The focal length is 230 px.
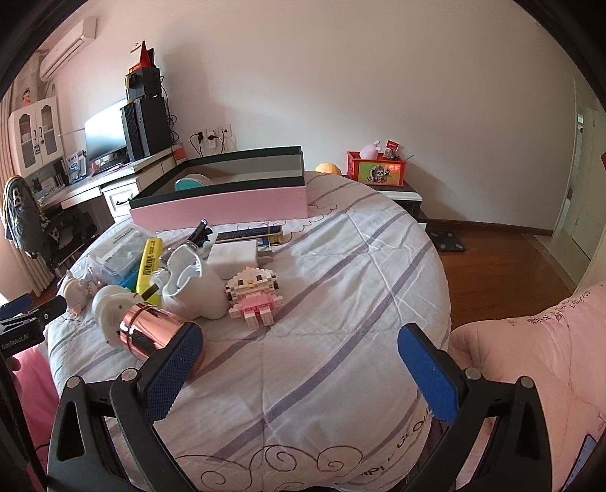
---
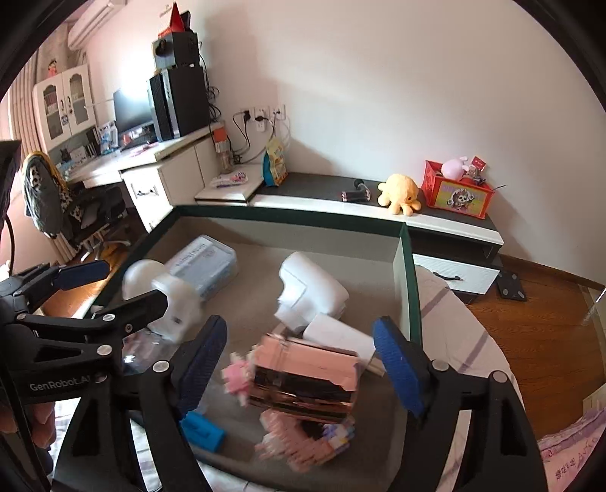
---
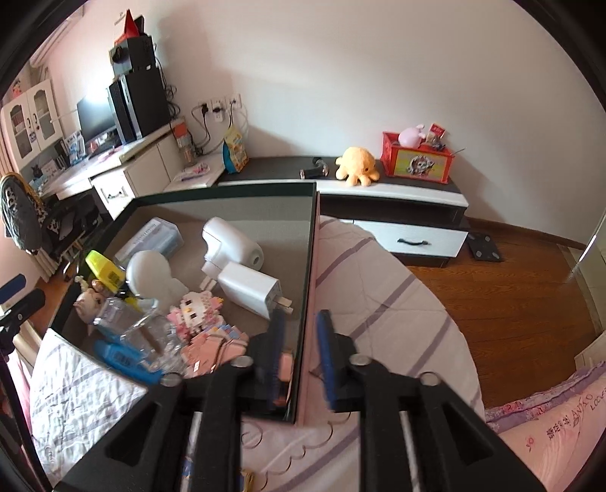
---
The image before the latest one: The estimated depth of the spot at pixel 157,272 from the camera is 15 cm.
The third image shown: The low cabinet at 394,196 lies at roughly 88 cm from the camera.
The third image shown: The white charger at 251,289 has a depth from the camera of 18 cm.
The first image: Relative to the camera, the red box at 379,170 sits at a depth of 122 cm.
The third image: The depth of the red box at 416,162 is 91 cm.
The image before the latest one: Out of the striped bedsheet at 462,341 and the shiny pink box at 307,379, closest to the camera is the shiny pink box.
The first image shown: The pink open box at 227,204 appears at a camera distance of 30 cm.
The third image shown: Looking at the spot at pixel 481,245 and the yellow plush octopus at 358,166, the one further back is the spot at pixel 481,245.
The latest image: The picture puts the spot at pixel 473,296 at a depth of 96 cm.
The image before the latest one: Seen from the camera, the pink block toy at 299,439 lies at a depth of 11 cm.
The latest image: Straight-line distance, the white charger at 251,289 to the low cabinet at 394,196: 87 cm.
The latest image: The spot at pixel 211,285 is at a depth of 21 cm.
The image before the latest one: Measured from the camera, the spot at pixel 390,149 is 101 cm away.
